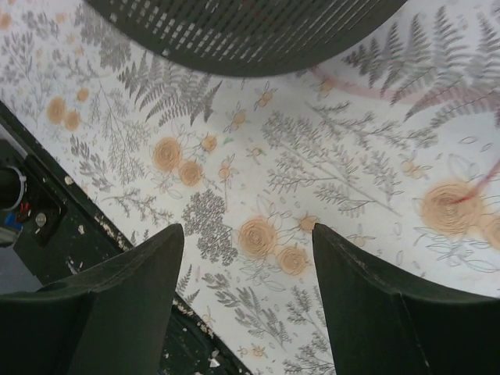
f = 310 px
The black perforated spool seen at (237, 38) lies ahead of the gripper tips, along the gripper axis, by 9.2 cm.
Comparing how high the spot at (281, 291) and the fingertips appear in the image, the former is lower.
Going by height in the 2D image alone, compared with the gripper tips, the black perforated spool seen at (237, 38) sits higher.
